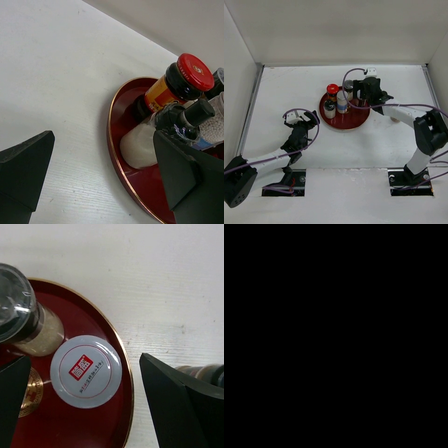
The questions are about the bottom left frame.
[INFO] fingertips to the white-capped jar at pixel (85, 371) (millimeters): 19
